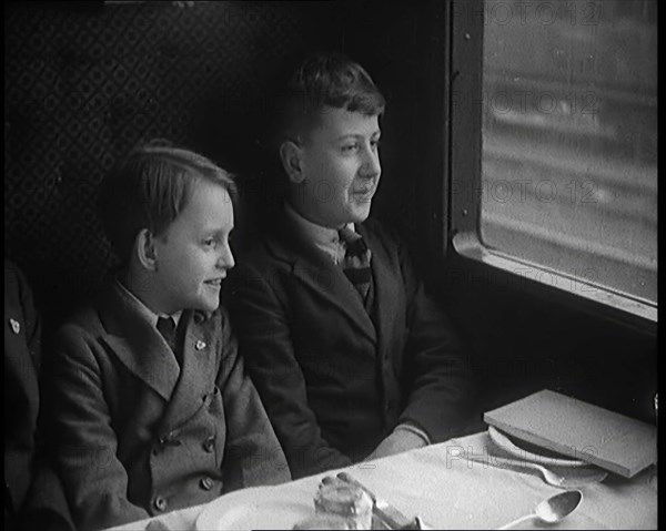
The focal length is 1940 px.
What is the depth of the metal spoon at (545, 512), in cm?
238.1
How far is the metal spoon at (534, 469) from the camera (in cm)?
246.2
